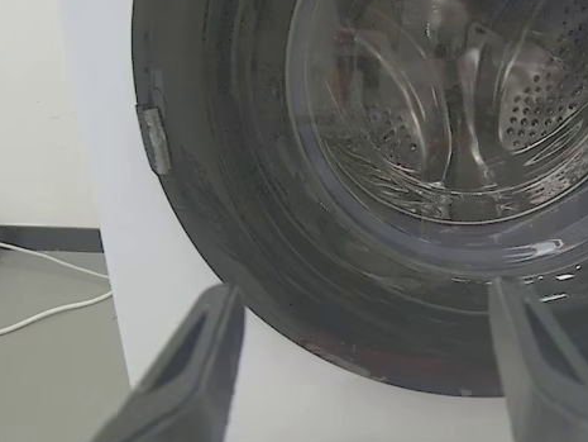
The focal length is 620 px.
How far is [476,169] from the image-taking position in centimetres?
49.6

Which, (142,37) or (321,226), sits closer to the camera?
(142,37)

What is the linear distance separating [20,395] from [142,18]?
66.3 cm

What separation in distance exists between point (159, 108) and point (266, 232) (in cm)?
11.4

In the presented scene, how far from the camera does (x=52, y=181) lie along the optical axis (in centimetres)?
119.0

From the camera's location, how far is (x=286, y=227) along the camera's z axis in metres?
0.478

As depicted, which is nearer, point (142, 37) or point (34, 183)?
point (142, 37)

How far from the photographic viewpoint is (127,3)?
17.52 inches

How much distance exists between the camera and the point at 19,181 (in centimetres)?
120.0

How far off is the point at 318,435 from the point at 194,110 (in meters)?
0.334

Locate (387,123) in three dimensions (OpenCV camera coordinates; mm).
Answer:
(74, -77, 489)

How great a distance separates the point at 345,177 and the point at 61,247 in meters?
0.895

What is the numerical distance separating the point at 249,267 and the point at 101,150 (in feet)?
0.461

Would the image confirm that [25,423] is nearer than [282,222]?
No

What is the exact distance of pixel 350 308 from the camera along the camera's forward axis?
491 mm

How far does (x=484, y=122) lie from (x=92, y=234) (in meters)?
0.915

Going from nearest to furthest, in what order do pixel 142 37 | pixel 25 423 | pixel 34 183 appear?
1. pixel 142 37
2. pixel 25 423
3. pixel 34 183

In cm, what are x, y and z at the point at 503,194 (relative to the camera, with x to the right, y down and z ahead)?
(17.3, -2.3, 49.9)

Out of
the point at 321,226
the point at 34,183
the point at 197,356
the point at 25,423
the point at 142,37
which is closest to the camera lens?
the point at 197,356

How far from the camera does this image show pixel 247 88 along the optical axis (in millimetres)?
449

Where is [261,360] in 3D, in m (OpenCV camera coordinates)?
(-0.029, 0.125, 0.564)

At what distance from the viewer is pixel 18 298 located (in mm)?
1125

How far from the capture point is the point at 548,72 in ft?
1.477
